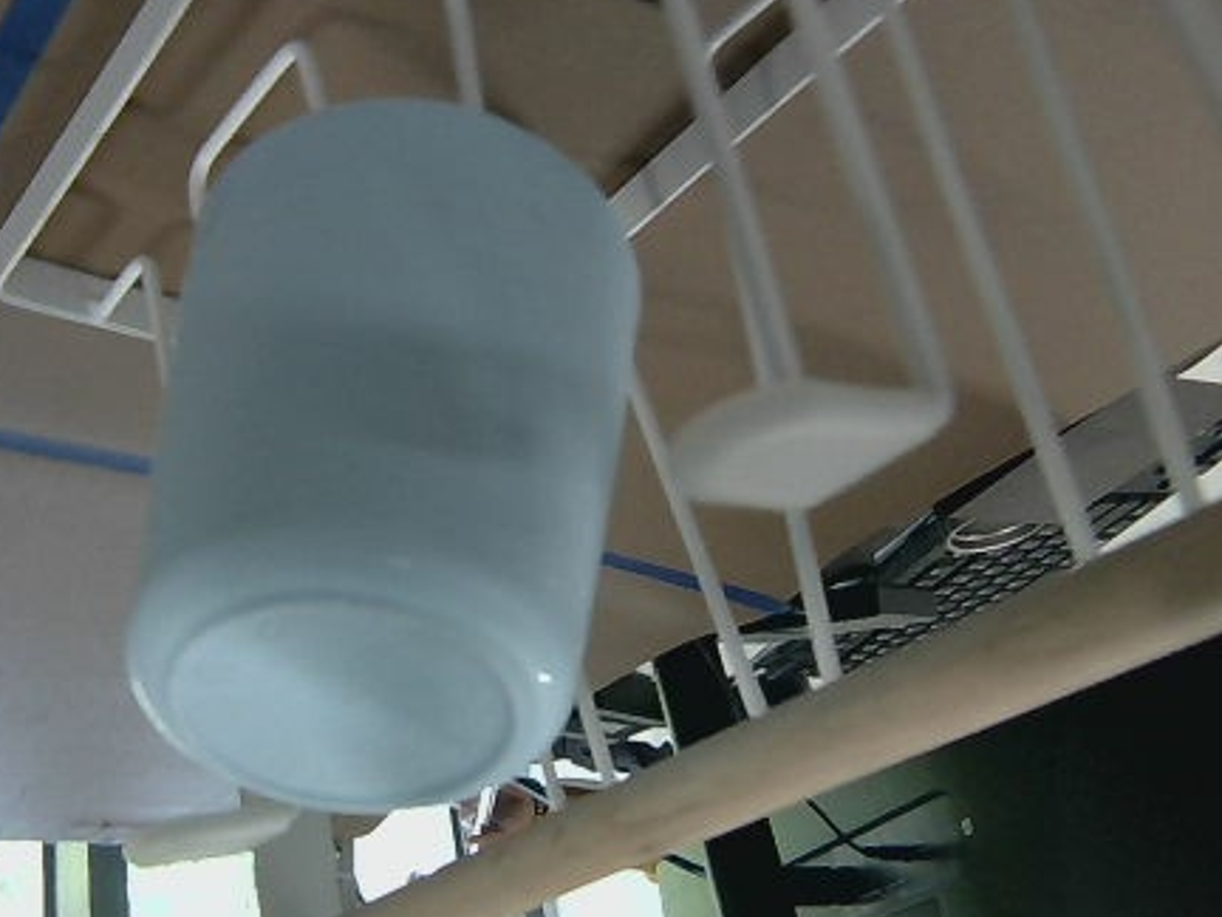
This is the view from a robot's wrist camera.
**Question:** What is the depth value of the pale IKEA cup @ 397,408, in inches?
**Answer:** 6.1 inches

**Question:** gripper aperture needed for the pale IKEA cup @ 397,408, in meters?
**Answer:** 0.059 meters

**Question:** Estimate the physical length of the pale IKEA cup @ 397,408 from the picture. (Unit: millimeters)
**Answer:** 99 millimeters

